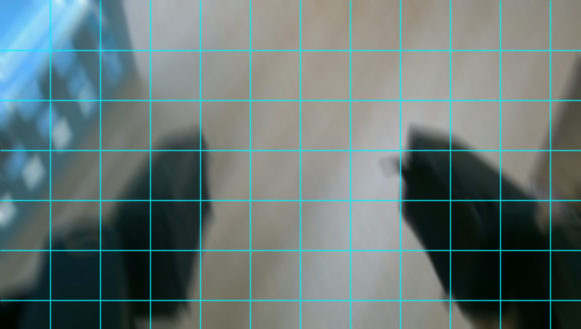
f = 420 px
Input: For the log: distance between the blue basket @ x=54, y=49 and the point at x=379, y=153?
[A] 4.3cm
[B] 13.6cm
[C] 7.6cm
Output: [B] 13.6cm
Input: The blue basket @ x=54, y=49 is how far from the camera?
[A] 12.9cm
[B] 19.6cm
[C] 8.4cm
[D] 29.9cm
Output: [C] 8.4cm
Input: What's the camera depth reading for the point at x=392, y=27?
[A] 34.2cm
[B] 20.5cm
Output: [B] 20.5cm
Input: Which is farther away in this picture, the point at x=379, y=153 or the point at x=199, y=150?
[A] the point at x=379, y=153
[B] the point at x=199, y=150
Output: [A] the point at x=379, y=153
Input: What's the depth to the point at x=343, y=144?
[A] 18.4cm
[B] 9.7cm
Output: [A] 18.4cm
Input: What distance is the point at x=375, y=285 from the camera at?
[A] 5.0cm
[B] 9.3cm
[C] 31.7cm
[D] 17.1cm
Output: [D] 17.1cm
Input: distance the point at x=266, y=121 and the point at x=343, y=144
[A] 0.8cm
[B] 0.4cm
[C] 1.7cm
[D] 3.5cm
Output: [D] 3.5cm
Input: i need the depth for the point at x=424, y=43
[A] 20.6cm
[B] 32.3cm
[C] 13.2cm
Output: [A] 20.6cm
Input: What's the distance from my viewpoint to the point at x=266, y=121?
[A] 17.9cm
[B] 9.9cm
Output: [A] 17.9cm
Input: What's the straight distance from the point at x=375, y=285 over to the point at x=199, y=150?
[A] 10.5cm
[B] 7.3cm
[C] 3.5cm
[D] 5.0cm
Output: [A] 10.5cm
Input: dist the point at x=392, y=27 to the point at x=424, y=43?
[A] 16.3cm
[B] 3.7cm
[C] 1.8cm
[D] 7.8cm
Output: [C] 1.8cm
